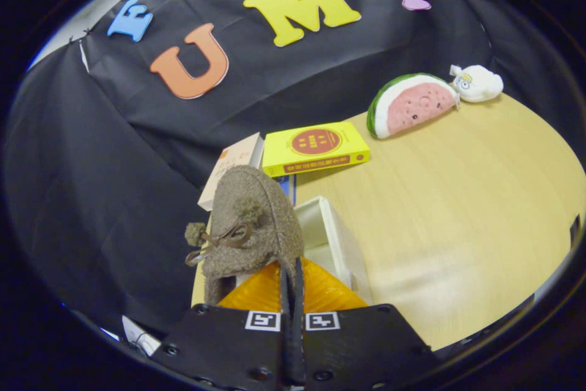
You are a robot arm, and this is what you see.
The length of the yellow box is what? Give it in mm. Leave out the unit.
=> 265
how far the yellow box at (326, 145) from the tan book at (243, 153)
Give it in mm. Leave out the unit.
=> 255
